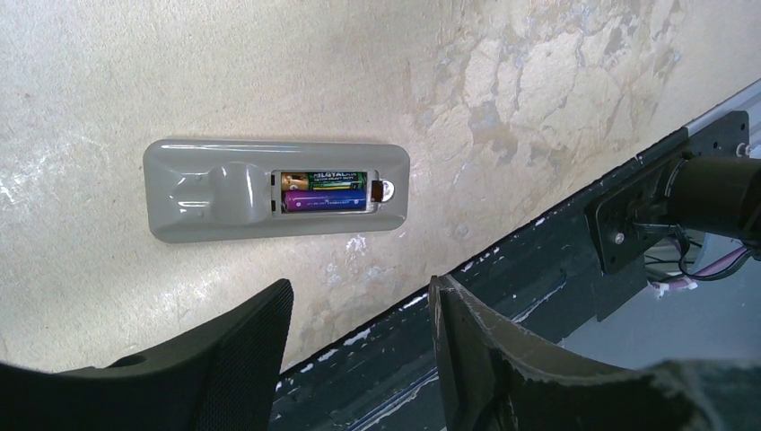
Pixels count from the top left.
Operator: Cutting a strip off one side of this photo to lose the batteries at (326, 193) but keep the remote control at (205, 193), which side should I cut, left or right?
Robot: right
Operator: In photo terms, if a rope tied to the remote control at (205, 193) is pulled leftwards, does the remote control at (205, 193) move away from the centre or toward the centre?
Robot: away from the centre
